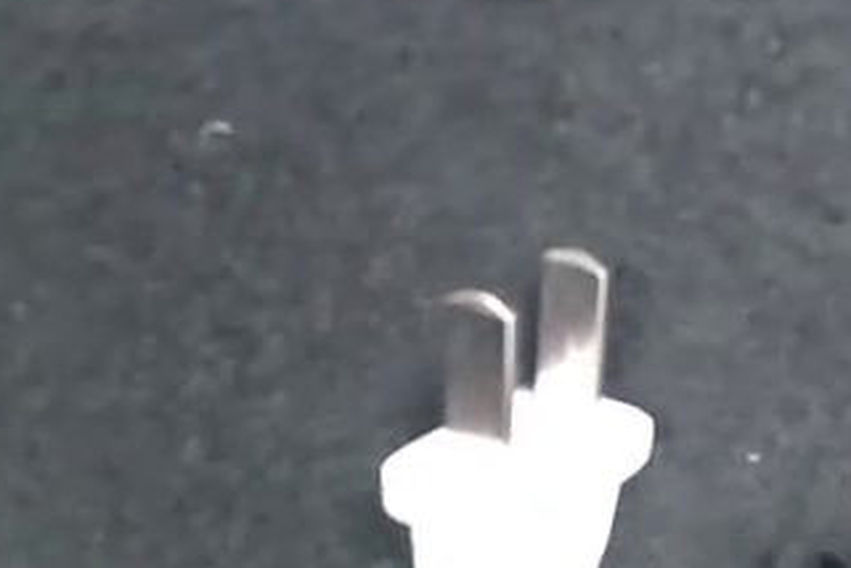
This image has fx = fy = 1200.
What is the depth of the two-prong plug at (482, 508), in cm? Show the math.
Actual size ~ 2.2 cm
Endpoints: (379, 470), (603, 553)
Size in pixels = sqrt((603 - 379)**2 + (553 - 470)**2) = 239 px
Depth = focal length * actual size / size in pixels = 1200 * 2.2 / 239 = 11.0 cm
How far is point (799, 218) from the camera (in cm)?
10.6
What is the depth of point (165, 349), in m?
0.108
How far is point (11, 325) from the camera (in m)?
0.107
